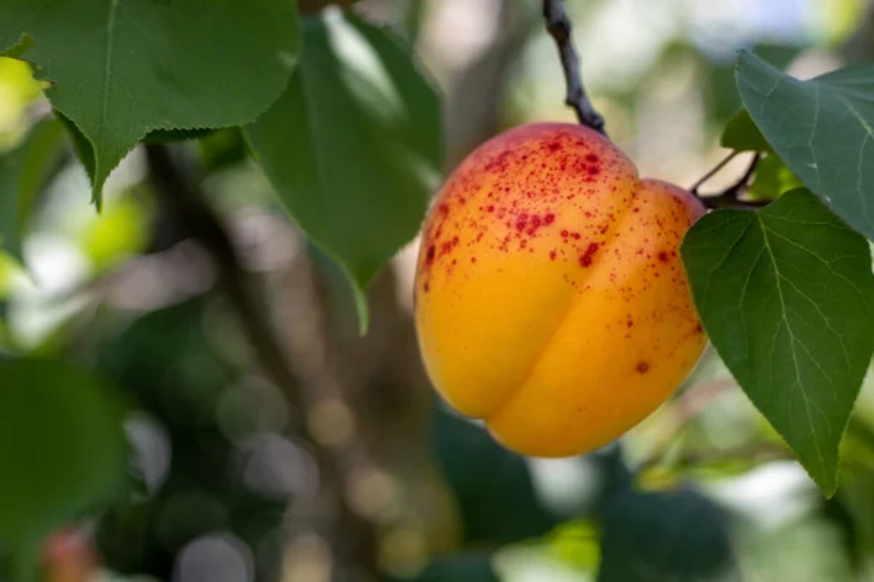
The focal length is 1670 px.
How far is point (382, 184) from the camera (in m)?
0.30
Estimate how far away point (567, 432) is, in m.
0.25
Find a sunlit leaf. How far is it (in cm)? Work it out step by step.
Pixel: (354, 146)
Edges: (345, 15), (363, 323)
Apparent size = sqrt((363 - 345)^2 + (323 - 15)^2) = 309 px
Physical size: about 5.5 cm
Depth = focal length * physical size / apparent size = 1670 * 5.5 / 309 = 29.7 cm
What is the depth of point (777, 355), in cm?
22.8
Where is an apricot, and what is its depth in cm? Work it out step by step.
Pixel: (555, 290)
Edges: (544, 124), (564, 456)
Apparent size = sqrt((564 - 544)^2 + (456 - 124)^2) = 333 px
Physical size: about 4.9 cm
Depth = focal length * physical size / apparent size = 1670 * 4.9 / 333 = 24.6 cm
